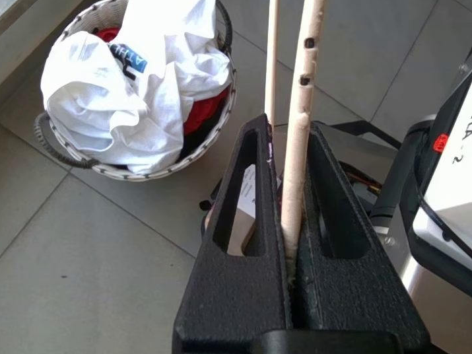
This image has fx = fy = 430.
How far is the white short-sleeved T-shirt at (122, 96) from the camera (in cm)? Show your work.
Physical size: about 33.6 cm
Edge pixels: (66, 139), (214, 26)
Size in pixels = sqrt((214 - 66)^2 + (139 - 26)^2) = 186 px
Depth = focal length * physical size / size in pixels = 430 * 33.6 / 186 = 77.7 cm
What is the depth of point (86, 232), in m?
1.027
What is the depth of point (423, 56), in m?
1.368
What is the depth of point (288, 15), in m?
1.317
